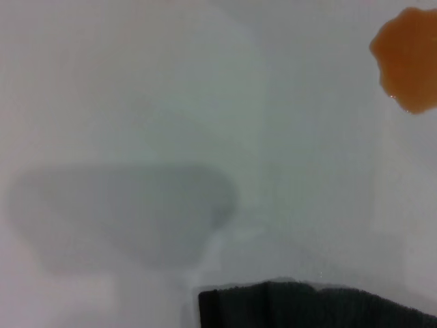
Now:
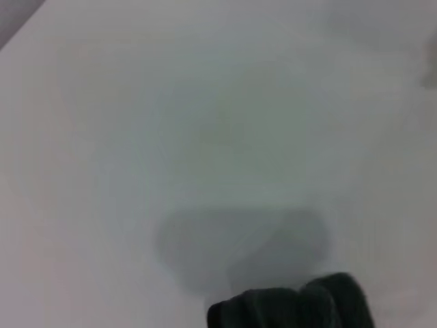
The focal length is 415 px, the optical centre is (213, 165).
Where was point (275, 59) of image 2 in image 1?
out of view
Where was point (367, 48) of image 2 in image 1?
out of view
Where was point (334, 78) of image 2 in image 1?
out of view
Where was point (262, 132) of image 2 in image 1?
out of view
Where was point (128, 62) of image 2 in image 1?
out of view
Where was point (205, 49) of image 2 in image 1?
out of view
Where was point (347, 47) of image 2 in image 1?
out of view
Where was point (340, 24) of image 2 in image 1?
out of view
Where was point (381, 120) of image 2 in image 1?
out of view
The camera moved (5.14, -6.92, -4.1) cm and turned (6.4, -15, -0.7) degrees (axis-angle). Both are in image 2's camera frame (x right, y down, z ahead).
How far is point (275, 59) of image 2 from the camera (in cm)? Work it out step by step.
Same point in image 1: out of view, so can't triangulate
Depth: about 30.4 cm
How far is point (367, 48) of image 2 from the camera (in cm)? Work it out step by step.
Same point in image 1: out of view, so can't triangulate
Depth: about 29.4 cm
